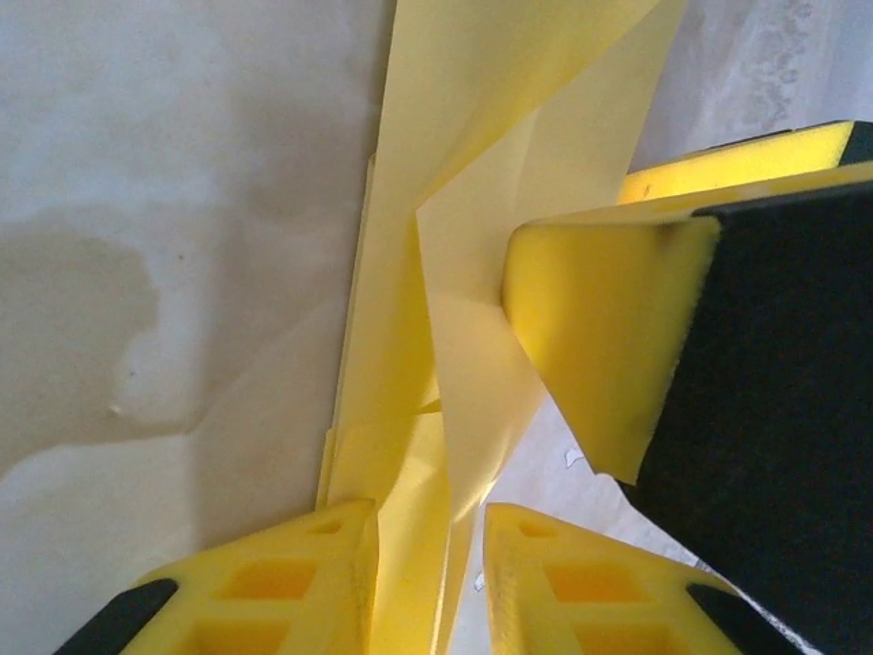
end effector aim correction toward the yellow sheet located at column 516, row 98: 1.6 cm right, 6.7 cm up
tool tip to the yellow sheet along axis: 4.1 cm
